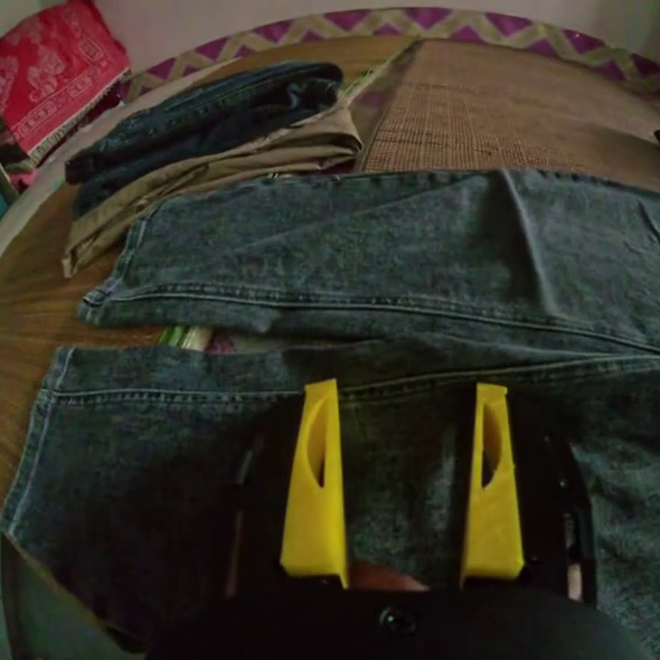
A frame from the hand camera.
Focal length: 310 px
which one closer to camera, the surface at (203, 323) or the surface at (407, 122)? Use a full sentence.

Of the surface at (203, 323) and the surface at (407, 122), the one in front from the camera's view is the surface at (203, 323).

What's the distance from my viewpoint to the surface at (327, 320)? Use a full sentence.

The estimated depth of the surface at (327, 320) from the camera is 0.261 m.

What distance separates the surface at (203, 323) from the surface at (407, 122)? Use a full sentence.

The segment joining the surface at (203, 323) and the surface at (407, 122) has a length of 0.478 m.

